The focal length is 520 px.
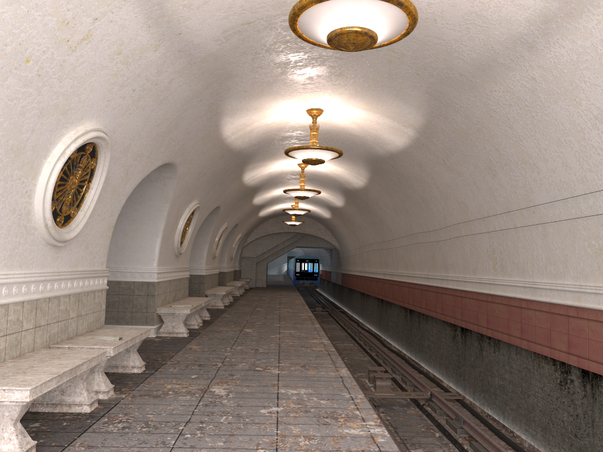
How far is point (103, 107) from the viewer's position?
196 inches

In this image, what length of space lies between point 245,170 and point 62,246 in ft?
24.7

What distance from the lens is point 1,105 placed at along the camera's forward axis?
359 centimetres

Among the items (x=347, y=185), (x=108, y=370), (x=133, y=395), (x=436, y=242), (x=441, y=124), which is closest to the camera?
(x=133, y=395)

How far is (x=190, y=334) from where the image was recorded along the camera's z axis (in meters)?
9.70

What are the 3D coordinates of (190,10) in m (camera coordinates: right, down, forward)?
(-1.00, -1.94, 4.68)

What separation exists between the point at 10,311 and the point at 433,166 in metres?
6.94

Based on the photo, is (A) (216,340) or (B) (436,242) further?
(B) (436,242)

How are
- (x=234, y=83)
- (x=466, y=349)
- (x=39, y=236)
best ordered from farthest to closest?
(x=466, y=349) → (x=234, y=83) → (x=39, y=236)

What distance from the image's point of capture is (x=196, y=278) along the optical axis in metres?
15.3

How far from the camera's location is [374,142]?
10.1 meters

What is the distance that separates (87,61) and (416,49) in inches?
142

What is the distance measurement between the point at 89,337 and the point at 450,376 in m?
7.42

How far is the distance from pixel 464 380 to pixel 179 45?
7765 millimetres

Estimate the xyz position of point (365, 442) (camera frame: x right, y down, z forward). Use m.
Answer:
(0.49, 1.67, 4.03)

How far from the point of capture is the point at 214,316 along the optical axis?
42.5 feet

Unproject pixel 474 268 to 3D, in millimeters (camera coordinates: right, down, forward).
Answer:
(2997, 738, 9026)

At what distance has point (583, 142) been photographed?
5199 millimetres

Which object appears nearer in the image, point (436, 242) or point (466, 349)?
point (466, 349)

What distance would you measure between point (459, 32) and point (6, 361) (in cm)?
516

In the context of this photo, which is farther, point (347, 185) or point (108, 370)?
point (347, 185)

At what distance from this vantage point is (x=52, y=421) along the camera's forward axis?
4.33 metres

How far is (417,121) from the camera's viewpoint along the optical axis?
8.02m
